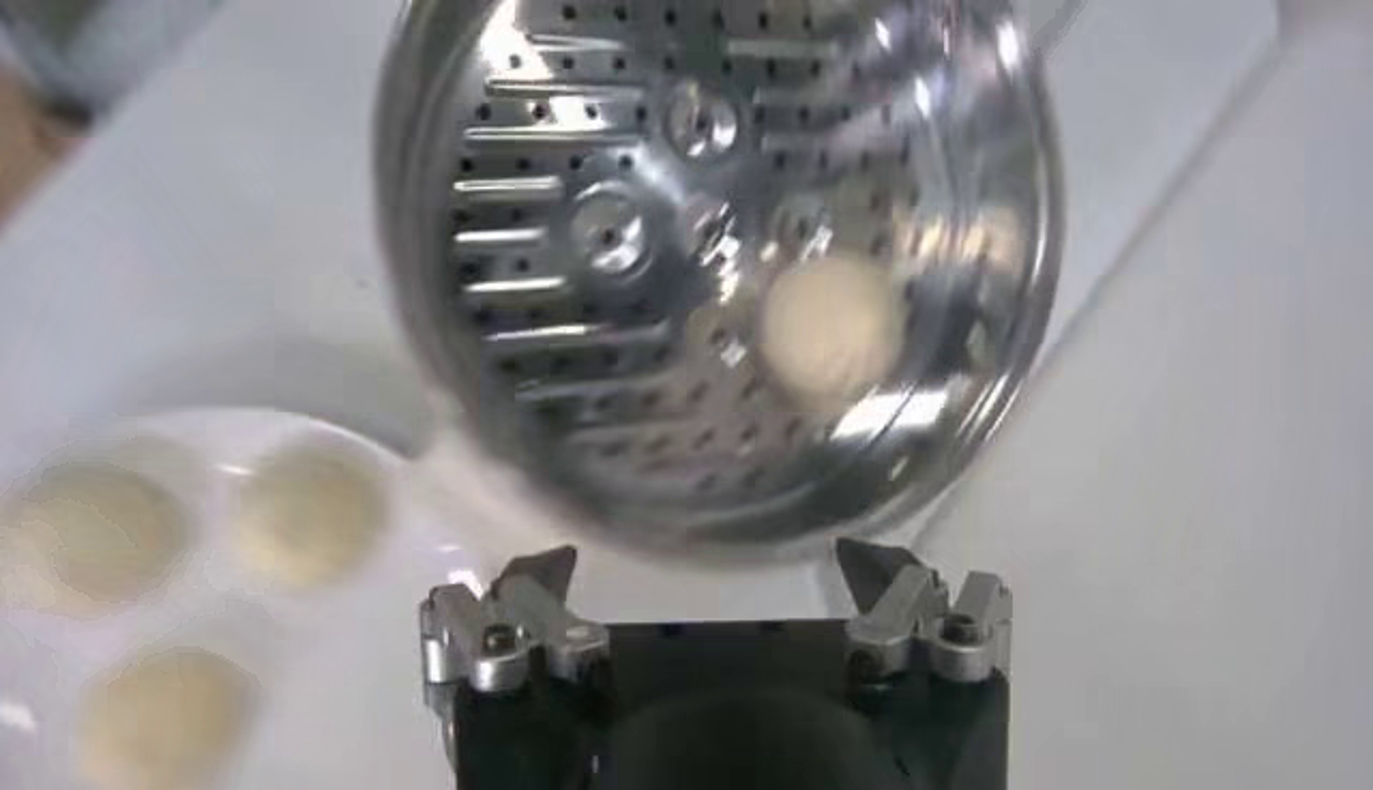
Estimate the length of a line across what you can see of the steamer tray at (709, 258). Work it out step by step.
Actual size ≈ 29.6 cm
Edges: (393, 280), (1058, 280)
Size in pixels = 1058 - 393 = 665 px
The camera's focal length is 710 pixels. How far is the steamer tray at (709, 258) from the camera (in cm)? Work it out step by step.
Distance from the camera = focal length × actual size / size in pixels = 710 × 29.6 / 665 = 31.6 cm
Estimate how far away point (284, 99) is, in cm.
42.3
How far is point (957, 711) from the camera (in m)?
0.140
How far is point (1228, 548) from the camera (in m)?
0.626
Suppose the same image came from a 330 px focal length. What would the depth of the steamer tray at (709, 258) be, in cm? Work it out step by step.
Distance from the camera = focal length × actual size / size in pixels = 330 × 29.6 / 665 = 14.7 cm
